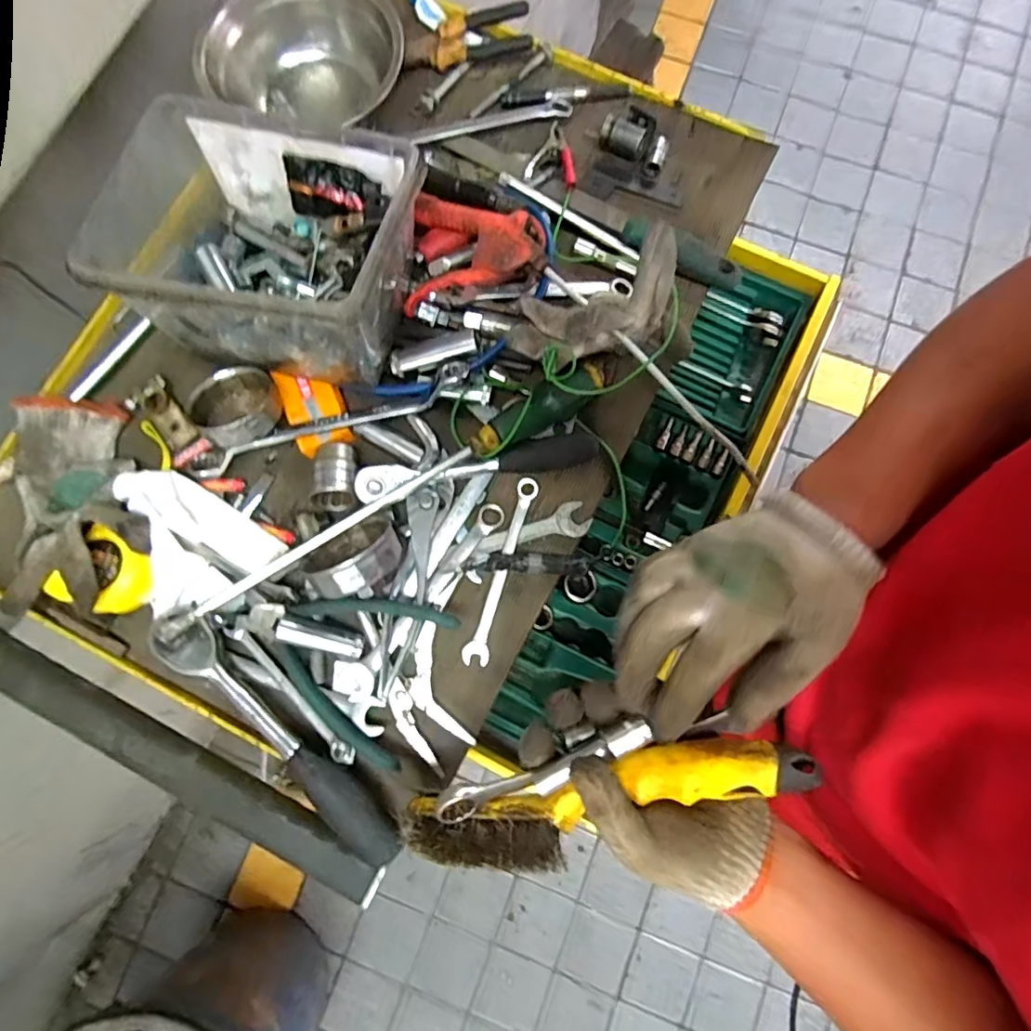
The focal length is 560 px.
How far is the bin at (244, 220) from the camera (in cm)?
42.2
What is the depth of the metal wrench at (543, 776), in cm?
34.2
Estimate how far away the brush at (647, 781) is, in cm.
33.3
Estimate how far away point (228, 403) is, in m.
0.428
